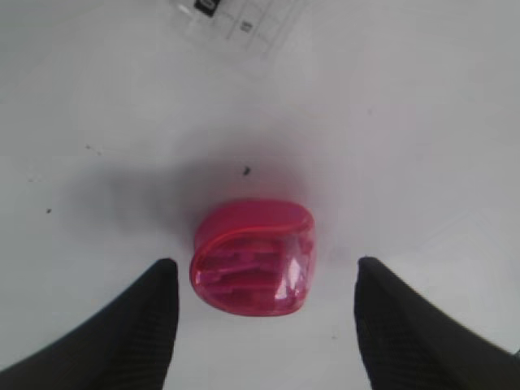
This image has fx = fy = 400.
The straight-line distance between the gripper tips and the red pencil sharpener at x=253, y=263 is 0.008m.
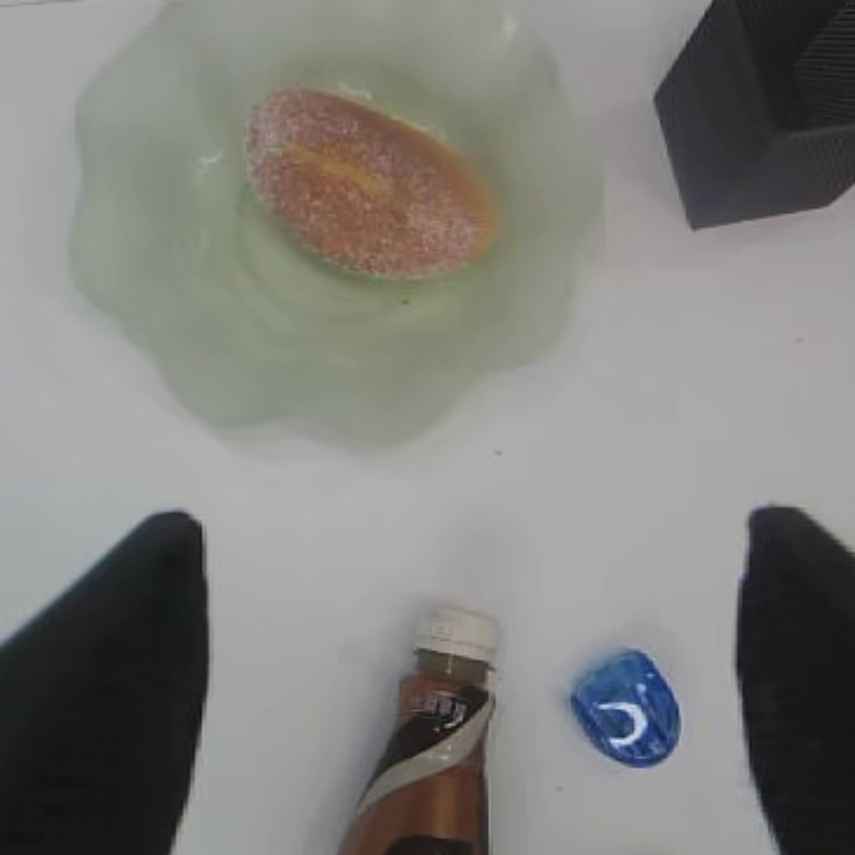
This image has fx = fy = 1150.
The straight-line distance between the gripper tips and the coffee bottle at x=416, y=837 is 0.326m.
